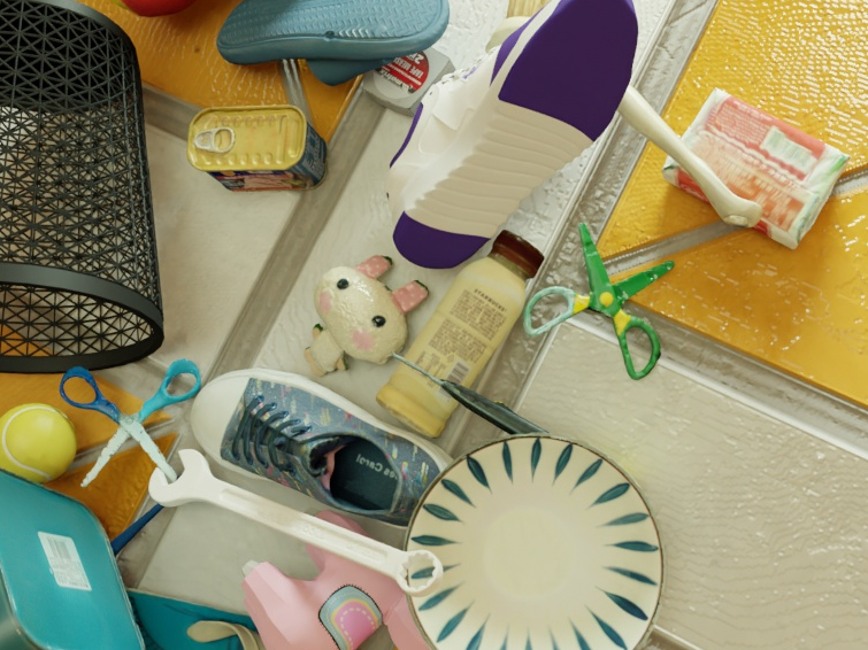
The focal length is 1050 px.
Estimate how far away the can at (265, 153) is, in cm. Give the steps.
Opposite edges: (186, 149), (326, 147)
True size parallel to the image plane ~ 11.3 cm
Size in the image = sqrt((326 - 186)**2 + (149 - 147)**2) = 140 px
Distance from the camera = focal length * true size / size in the image = 1050 * 11.3 / 140 = 84.8 cm
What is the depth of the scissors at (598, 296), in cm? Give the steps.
Opposite edges: (526, 301), (660, 357)
True size parallel to the image plane ~ 10.8 cm
Size in the image = sqrt((660 - 526)**2 + (357 - 301)**2) = 145 px
Distance from the camera = focal length * true size / size in the image = 1050 * 10.8 / 145 = 78.2 cm
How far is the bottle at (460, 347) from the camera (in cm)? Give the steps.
Opposite edges: (525, 241), (402, 423)
True size parallel to the image plane ~ 16.5 cm
Size in the image = sqrt((525 - 402)**2 + (423 - 241)**2) = 220 px
Distance from the camera = focal length * true size / size in the image = 1050 * 16.5 / 220 = 78.8 cm
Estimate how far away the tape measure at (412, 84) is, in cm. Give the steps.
Opposite edges: (433, 47), (380, 103)
True size parallel to the image plane ~ 6.3 cm
Size in the image = sqrt((433 - 380)**2 + (103 - 47)**2) = 77 px
Distance from the camera = focal length * true size / size in the image = 1050 * 6.3 / 77 = 85.9 cm
